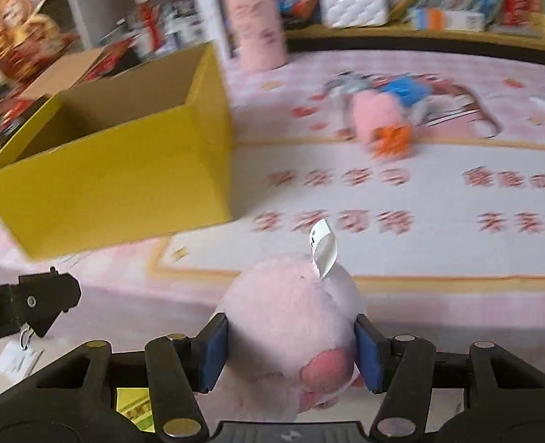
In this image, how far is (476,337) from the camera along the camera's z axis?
0.694 ft

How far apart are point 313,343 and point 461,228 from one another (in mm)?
225

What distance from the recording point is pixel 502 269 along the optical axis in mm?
241

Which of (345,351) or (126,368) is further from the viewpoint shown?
(345,351)

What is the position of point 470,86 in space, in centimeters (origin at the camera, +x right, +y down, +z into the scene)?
(30.7, -21.5, 48.3)

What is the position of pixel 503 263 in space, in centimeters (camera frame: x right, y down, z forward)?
(18.1, 3.2, 24.4)

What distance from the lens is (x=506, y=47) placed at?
0.572m

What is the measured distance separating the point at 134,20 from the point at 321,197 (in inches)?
35.76

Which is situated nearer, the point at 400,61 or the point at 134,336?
the point at 134,336

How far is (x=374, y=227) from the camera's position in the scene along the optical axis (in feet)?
0.984

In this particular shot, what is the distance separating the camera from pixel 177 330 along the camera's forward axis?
30.3cm

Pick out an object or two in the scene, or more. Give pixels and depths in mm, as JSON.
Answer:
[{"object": "pink plush pig", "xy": [292, 326], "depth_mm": 116}, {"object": "box", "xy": [116, 174], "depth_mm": 285}, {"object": "pink cylinder", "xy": [255, 28], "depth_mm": 582}]

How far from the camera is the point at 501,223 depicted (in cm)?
27.4

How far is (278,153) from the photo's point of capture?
0.410 meters

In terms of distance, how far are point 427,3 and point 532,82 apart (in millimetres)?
285

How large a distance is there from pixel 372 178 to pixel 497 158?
5.92 inches

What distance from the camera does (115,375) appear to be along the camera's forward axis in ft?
0.265

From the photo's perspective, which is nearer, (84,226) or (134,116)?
(84,226)
